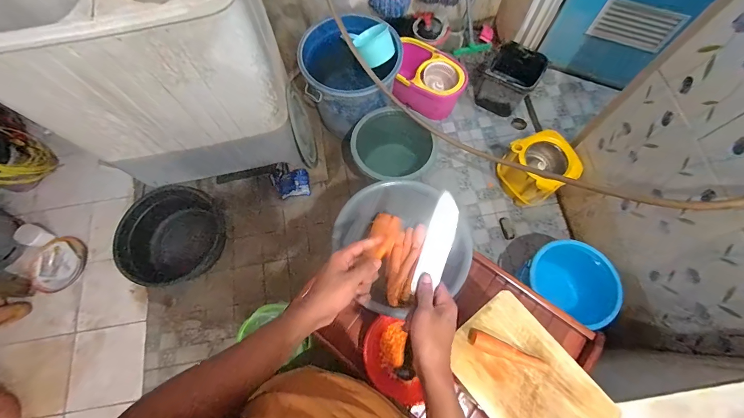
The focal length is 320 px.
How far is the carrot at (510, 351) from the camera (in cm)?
57.5
